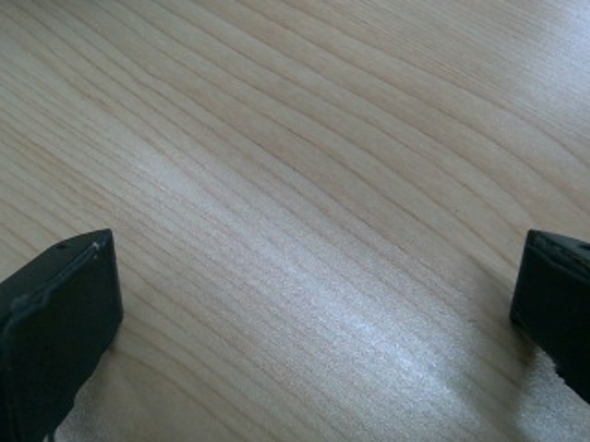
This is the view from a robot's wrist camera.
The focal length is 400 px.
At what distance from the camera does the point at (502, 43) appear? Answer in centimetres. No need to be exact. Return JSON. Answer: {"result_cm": 14}
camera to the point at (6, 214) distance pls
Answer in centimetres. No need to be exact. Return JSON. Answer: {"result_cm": 11}
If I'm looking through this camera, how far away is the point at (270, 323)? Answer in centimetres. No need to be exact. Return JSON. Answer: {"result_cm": 10}
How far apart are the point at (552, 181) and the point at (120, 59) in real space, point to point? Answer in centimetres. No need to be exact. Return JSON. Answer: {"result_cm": 14}
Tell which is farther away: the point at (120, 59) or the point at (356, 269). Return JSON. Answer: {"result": "point at (120, 59)"}
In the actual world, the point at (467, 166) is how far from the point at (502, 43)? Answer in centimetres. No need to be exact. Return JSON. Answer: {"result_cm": 6}
